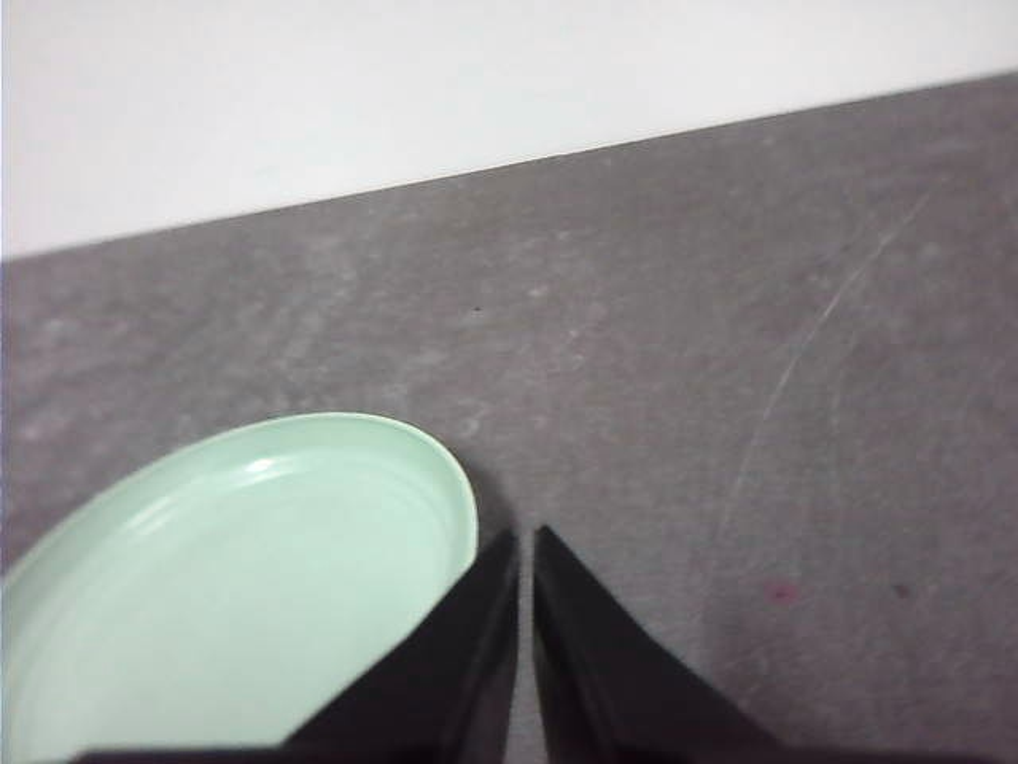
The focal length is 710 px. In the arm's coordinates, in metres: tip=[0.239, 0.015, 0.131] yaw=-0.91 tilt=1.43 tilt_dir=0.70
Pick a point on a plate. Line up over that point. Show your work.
Plate: pixel (199, 608)
Where the gripper would land: below the image
Error right in the image ≈ -0.165 m
Error up in the image ≈ 0.115 m
Image right, in the arm's axes = (cos(yaw), sin(yaw)) = (cos(-0.91), sin(-0.91)) = (0.614, -0.790)
Image up, in the arm's axes = (-sin(yaw), cos(yaw)) = (0.790, 0.614)
Move = error right × image right + error up × image up = -0.165 × (0.614, -0.790) + 0.115 × (0.790, 0.614) = (-0.010, 0.201) m
Goal = tip + move = (0.239, 0.015) + (-0.010, 0.201) = (0.229, 0.216) m
Length of the move = √((-0.010)² + 0.201²) = 0.201 m
Lined up already (within 0.02 m)? 0.201 ≥ 0.02, so no
